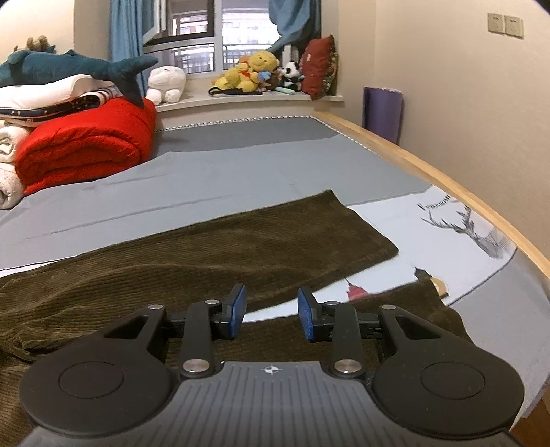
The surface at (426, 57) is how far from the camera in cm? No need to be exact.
86
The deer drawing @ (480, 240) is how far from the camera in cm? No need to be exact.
46
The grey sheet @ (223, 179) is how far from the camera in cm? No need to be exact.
71
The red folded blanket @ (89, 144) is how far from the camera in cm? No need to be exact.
66
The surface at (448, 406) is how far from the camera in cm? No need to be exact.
4
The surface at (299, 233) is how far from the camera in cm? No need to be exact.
49
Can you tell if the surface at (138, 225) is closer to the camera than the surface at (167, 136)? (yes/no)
Yes
